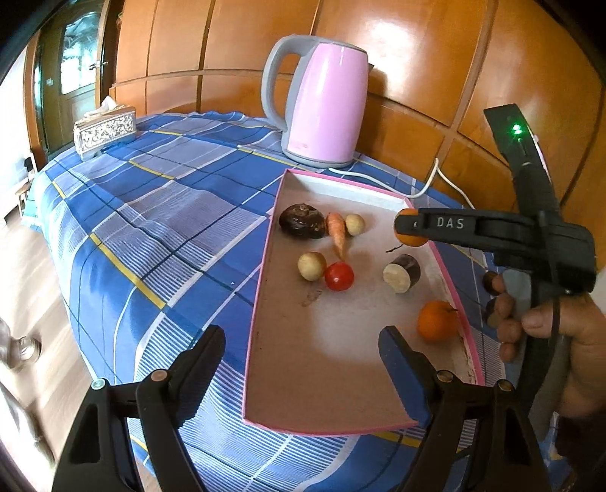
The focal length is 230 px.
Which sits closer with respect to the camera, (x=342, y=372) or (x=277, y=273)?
(x=342, y=372)

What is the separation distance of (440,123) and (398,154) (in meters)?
0.138

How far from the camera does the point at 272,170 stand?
0.361m

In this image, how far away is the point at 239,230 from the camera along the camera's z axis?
0.244 m

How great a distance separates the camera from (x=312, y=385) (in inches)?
5.80

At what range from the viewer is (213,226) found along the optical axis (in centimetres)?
24.2

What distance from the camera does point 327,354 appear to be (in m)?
0.166

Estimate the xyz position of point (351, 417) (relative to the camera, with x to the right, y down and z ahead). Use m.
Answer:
(0.035, 0.107, 0.134)

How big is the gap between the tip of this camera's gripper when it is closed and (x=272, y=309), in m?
0.059

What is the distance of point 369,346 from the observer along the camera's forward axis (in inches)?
6.94

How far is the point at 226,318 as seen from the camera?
0.554ft

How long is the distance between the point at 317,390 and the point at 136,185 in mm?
367

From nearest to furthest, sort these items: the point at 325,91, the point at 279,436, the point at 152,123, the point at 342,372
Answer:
the point at 279,436, the point at 342,372, the point at 325,91, the point at 152,123

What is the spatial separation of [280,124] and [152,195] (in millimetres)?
248

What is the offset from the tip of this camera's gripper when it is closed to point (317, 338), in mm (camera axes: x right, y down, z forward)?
(13, 23, 43)

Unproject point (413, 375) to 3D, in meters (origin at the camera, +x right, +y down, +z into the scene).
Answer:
(0.042, 0.042, 0.072)

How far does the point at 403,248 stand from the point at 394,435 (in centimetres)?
21.5

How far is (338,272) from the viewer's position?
0.196 meters

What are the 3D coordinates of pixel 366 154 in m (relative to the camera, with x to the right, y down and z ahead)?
(0.165, -0.273, 0.524)

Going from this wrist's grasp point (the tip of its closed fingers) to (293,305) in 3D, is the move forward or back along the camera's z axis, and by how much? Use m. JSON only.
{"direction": "forward", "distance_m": 0.060}

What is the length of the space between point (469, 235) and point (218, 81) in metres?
0.799

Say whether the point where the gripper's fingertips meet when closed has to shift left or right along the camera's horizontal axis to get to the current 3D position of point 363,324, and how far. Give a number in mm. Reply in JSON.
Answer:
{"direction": "right", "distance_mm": 53}

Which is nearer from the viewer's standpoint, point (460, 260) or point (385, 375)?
point (385, 375)

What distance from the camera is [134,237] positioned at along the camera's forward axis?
0.206 m

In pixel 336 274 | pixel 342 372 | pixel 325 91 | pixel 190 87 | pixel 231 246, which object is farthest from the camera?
pixel 190 87

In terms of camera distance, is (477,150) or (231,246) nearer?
(231,246)

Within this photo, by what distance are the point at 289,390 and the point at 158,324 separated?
0.371ft
